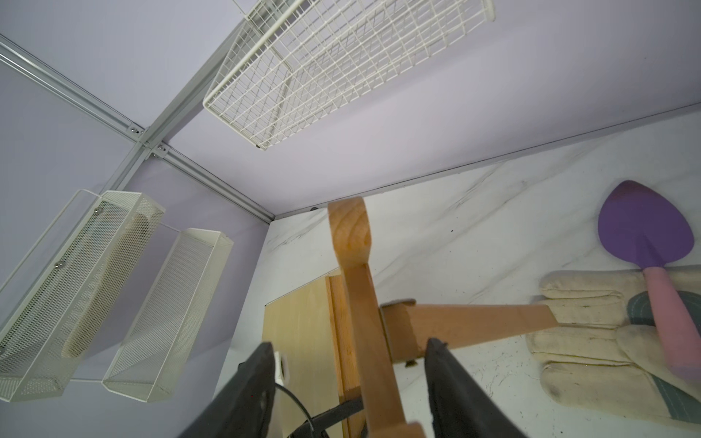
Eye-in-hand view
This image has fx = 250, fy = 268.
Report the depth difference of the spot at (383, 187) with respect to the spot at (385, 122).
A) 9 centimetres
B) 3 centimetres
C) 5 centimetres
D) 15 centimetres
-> D
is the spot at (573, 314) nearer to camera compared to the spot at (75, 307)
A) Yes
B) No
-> A
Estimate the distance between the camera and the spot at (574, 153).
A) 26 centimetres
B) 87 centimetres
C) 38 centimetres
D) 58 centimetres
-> C
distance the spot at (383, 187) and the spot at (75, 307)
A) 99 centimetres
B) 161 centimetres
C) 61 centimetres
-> C
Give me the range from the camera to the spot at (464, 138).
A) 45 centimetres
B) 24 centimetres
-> A
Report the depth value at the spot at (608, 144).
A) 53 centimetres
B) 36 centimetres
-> B
